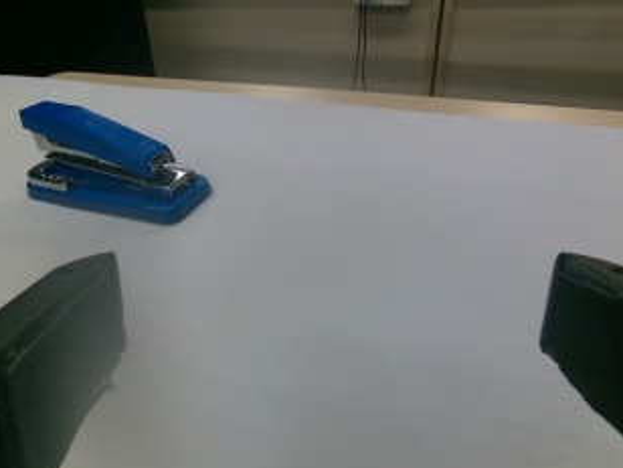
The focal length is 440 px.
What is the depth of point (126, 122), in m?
0.421
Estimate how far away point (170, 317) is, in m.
0.207
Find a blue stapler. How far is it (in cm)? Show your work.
Location: (108, 173)
Opposite edges: (103, 211), (120, 123)
Size in pixels = sqrt((120 - 103)^2 + (211 - 123)^2) = 90 px
True size: about 5.8 cm
Distance from the camera = focal length * true size / size in pixels = 440 * 5.8 / 90 = 28.4 cm
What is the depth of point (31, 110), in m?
0.294
